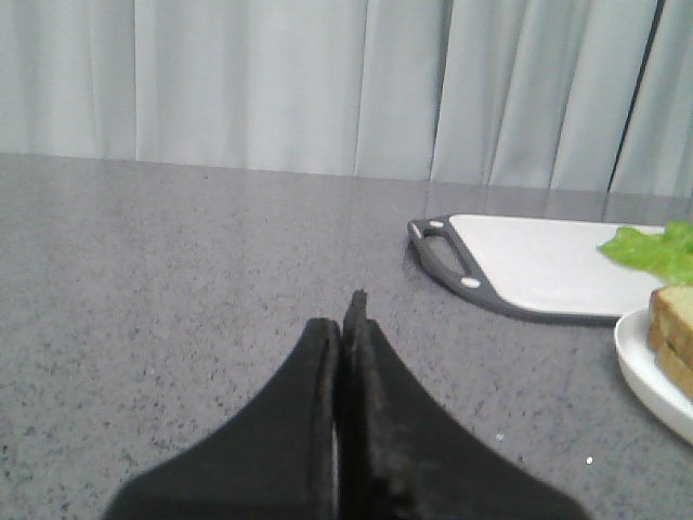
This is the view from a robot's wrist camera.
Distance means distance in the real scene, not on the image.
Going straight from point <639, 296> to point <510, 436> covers 234 millimeters.
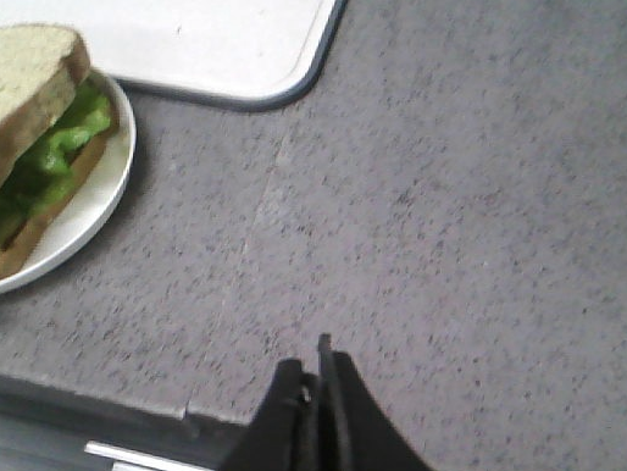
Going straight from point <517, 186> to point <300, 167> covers 130 millimeters.
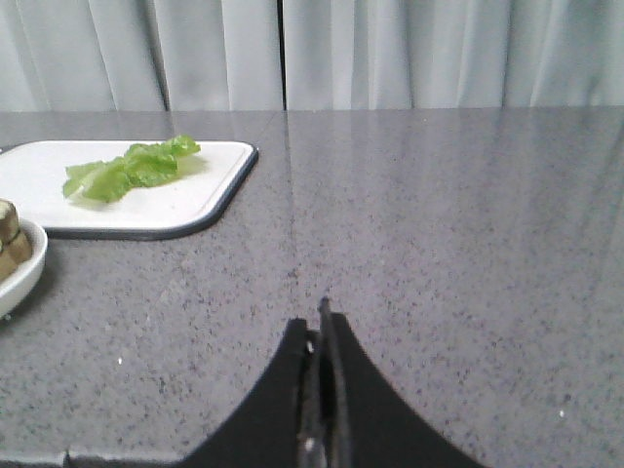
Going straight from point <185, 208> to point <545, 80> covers 574 millimeters.
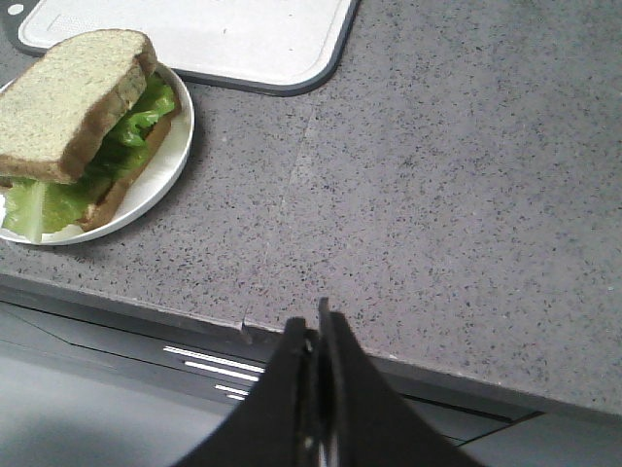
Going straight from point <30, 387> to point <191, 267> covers 1051 millimeters.
